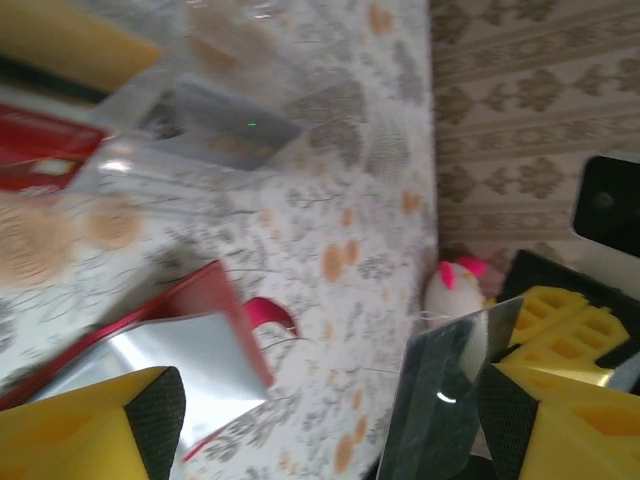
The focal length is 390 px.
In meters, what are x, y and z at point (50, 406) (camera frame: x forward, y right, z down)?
(0.071, -0.050, 0.030)

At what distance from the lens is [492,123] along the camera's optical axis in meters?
0.671

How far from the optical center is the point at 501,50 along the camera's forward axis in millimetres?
650

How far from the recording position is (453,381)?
0.411ft

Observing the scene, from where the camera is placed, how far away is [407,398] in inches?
4.53

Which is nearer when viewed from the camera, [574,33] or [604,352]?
[604,352]

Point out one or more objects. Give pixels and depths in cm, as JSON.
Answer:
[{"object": "grey card", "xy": [225, 135], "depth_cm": 20.0}, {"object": "credit card", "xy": [445, 401], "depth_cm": 12.7}]

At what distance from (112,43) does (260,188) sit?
169 millimetres

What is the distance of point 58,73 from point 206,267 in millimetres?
124

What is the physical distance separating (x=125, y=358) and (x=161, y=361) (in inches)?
0.76

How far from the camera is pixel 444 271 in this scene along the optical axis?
57.5cm

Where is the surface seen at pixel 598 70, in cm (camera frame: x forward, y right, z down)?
(58.3, 41.6, -25.7)

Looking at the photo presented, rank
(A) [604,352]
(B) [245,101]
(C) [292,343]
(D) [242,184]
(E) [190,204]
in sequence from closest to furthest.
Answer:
(A) [604,352] < (B) [245,101] < (E) [190,204] < (D) [242,184] < (C) [292,343]

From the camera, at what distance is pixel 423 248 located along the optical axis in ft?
2.036

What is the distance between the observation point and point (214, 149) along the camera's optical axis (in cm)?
20.7

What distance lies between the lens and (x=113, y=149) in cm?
20.2

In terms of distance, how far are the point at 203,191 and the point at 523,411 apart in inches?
8.77

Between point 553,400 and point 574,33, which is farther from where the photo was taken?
point 574,33
